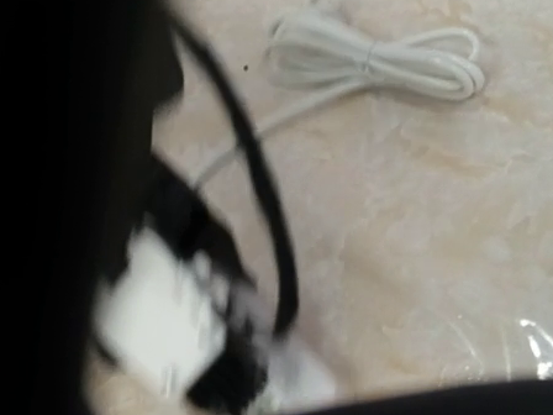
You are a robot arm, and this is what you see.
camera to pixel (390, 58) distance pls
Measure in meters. 0.446 m
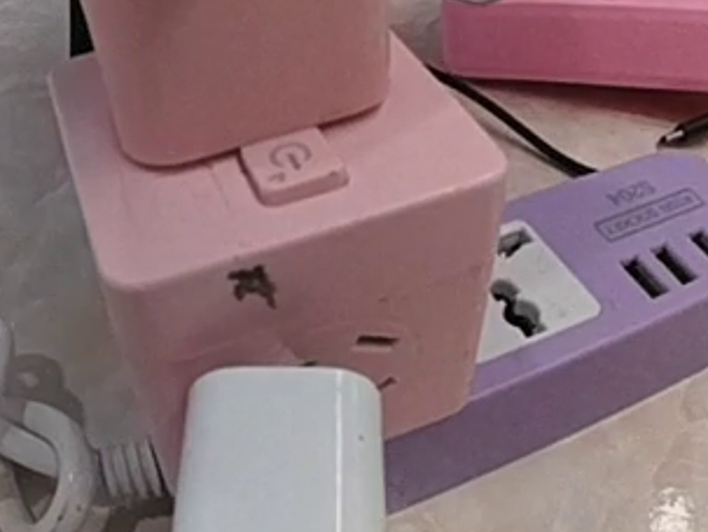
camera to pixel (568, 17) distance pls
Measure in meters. 0.269 m
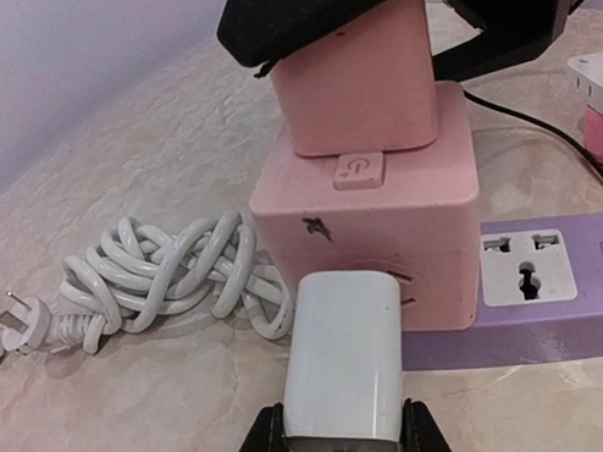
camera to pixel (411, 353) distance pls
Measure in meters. 0.149 m
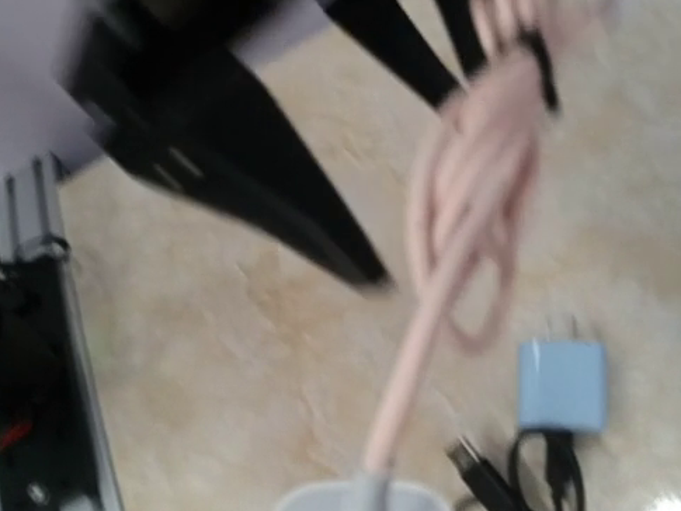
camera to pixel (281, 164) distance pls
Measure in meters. 0.160 m
